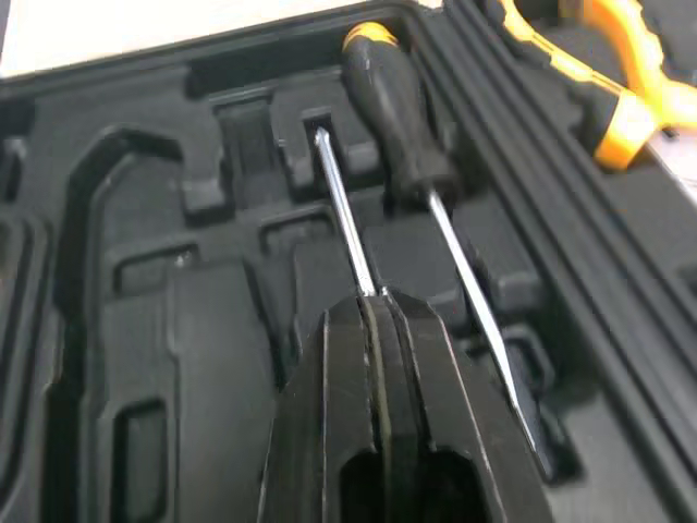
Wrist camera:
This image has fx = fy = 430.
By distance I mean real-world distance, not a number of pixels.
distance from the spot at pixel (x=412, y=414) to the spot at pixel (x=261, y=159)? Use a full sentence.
A straight line from the spot at pixel (x=412, y=414) to the spot at pixel (x=261, y=159) would be 12.1cm long.

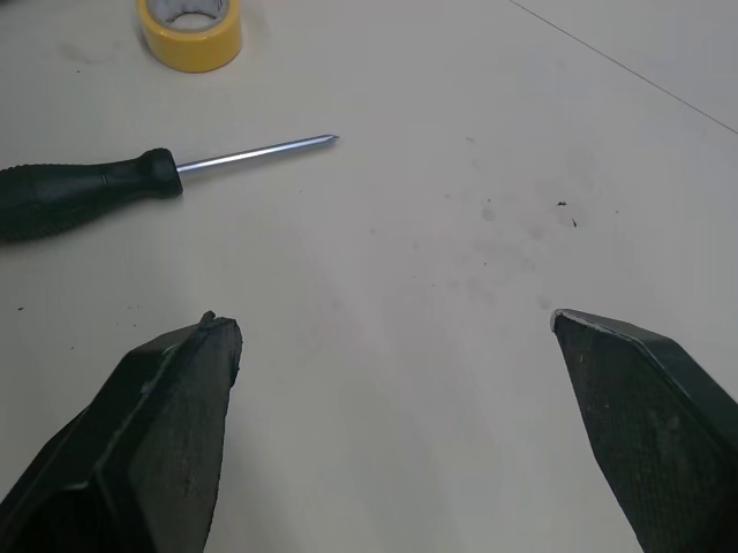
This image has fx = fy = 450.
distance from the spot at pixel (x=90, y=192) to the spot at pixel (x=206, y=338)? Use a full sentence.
A straight line from the spot at pixel (x=90, y=192) to the spot at pixel (x=206, y=338) would be 13.6cm long.

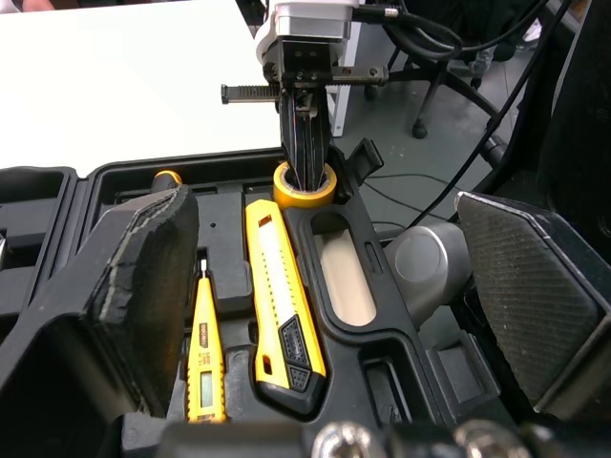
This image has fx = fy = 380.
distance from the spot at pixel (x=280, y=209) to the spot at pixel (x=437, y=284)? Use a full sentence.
A straight line from the spot at pixel (x=280, y=209) to the spot at pixel (x=437, y=284) would be 22.6cm long.

